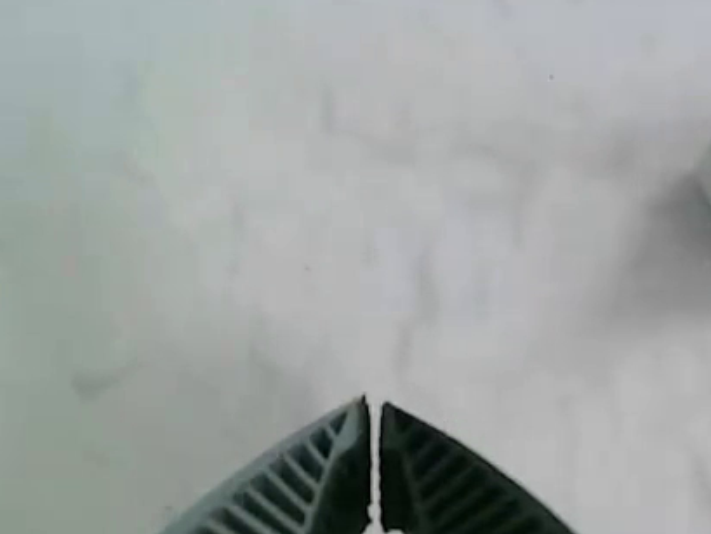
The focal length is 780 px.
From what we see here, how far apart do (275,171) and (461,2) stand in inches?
2.46

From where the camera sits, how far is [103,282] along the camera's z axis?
199 millimetres

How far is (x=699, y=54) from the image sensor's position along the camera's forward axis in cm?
17.8

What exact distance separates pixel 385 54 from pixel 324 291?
62 mm

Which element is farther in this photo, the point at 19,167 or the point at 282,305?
the point at 19,167

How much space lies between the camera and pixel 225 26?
21.0cm

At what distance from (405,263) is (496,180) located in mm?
29

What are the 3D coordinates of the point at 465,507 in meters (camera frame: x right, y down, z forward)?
(0.014, 0.031, 0.101)

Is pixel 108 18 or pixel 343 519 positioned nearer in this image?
pixel 343 519

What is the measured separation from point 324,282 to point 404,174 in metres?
0.032

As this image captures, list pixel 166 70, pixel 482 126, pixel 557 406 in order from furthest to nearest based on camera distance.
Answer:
pixel 166 70 > pixel 482 126 > pixel 557 406

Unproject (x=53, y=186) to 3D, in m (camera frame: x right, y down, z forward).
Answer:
(-0.077, -0.020, 0.209)

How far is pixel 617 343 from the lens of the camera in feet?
0.545

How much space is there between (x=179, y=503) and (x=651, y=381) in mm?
108

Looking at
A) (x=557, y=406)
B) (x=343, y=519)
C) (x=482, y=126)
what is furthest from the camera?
(x=482, y=126)

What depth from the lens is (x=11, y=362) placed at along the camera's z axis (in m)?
0.199

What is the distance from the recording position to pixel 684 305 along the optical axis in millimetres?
165

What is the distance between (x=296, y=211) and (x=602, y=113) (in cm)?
7.6

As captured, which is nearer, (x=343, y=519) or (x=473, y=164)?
(x=343, y=519)

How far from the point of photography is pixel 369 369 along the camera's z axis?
0.583ft

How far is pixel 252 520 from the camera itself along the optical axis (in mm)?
98

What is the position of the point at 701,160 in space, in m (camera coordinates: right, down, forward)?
(0.077, -0.024, 0.170)

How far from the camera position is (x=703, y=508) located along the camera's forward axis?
154 mm
